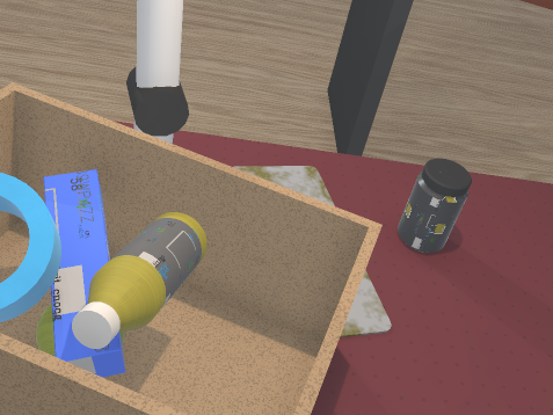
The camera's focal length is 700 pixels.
the spot at pixel (x=121, y=231) depth value = 73 centimetres
the jar at (x=434, y=205) depth value = 82 centimetres
the box at (x=79, y=266) depth value = 59 centimetres
the bottle at (x=140, y=279) depth value = 52 centimetres
the spot at pixel (x=27, y=97) depth value = 67 centimetres
